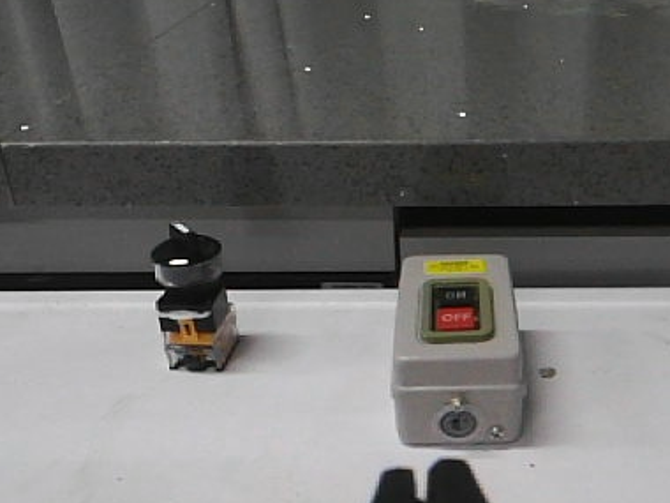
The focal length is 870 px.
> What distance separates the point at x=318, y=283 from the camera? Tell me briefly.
About 54.6 centimetres from the camera.
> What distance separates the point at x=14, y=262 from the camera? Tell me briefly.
About 56.5 centimetres from the camera.
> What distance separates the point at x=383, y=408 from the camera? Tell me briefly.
About 42.3 centimetres from the camera.
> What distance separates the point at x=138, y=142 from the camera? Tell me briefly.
About 50.9 centimetres from the camera.
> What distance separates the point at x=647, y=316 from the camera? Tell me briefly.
About 47.8 centimetres from the camera.
